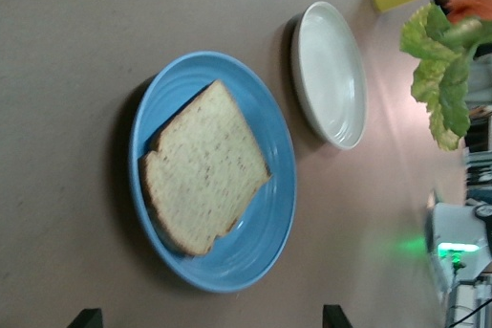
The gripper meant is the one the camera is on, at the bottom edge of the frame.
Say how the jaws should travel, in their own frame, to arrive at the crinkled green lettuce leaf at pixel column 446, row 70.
right 26.5 cm, up 16.4 cm and forward 30.4 cm
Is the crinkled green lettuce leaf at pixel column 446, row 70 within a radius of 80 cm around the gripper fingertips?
yep
